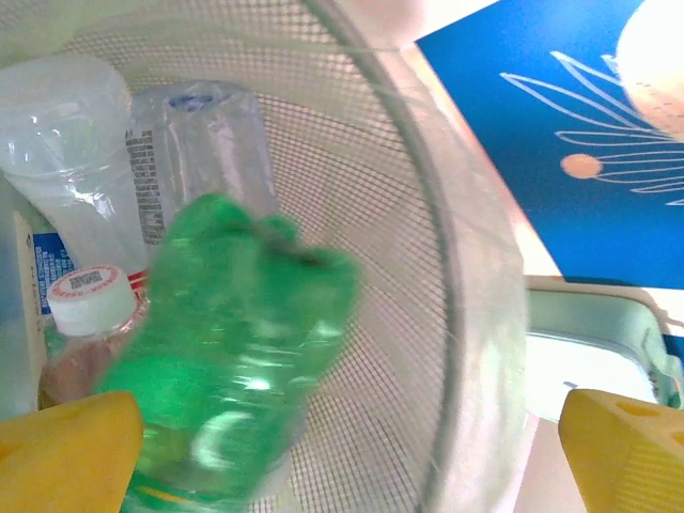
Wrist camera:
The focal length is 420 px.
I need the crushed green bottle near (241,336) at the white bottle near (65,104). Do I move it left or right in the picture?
Left.
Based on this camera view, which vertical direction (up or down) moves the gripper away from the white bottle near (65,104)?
Down.
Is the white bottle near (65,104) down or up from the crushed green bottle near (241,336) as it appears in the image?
Up.
